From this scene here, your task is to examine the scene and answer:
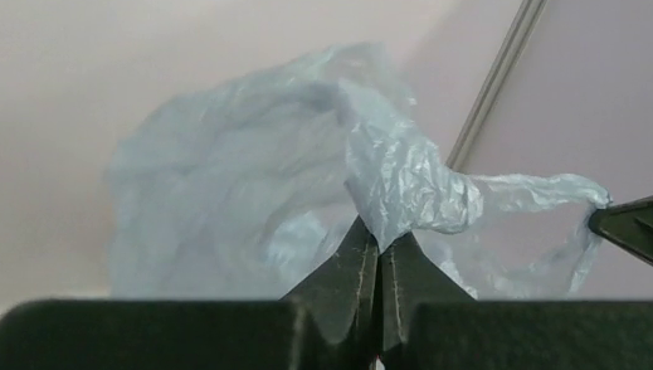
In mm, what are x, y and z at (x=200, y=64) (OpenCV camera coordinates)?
(-163, -159, 726)

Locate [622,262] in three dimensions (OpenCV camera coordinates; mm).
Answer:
(494, 130, 859)

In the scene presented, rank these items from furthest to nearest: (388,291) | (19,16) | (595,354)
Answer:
(19,16) > (388,291) > (595,354)

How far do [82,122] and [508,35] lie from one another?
0.741 meters

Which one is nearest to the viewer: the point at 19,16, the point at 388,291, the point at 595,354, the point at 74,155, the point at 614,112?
the point at 595,354

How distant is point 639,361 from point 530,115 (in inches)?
40.71

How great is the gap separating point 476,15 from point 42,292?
0.807m

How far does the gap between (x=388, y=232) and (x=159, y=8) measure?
2.014ft

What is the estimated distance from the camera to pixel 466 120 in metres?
1.087

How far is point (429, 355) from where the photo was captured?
34 millimetres

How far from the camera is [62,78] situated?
0.653 metres

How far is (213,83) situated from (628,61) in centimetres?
65.5

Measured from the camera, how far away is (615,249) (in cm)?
86.4

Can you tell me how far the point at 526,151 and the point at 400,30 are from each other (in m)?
0.352

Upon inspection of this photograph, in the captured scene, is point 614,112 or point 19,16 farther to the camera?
point 614,112

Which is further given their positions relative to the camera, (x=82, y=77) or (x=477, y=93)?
(x=477, y=93)

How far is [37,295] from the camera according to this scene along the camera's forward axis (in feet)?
2.682

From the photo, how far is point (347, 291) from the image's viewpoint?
0.292 feet

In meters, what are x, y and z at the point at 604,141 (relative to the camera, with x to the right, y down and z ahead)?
(0.474, -0.073, 0.868)

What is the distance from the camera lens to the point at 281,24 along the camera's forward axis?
74.6 centimetres

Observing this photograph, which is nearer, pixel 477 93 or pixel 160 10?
pixel 160 10

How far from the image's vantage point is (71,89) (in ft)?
2.180

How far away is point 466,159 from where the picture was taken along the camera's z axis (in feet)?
3.675
